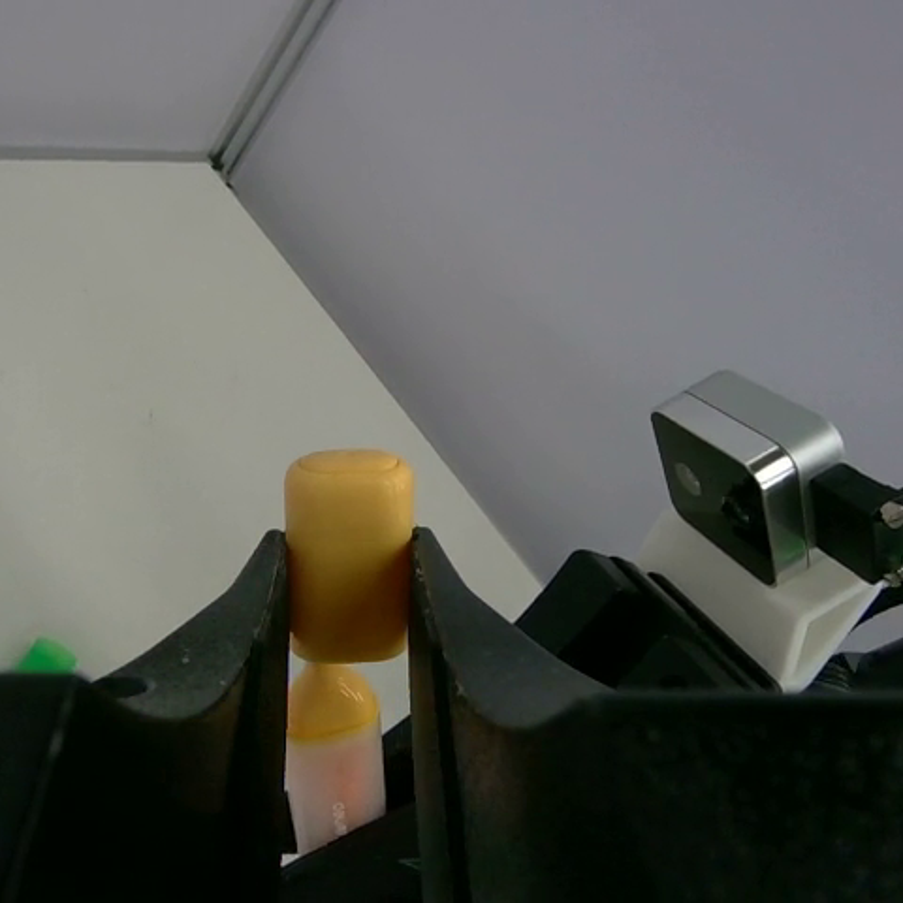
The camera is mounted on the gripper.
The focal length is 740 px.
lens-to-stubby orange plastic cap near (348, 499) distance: 5.1 in
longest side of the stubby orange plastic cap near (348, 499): 1.6 in
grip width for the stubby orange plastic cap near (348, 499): 0.9 in
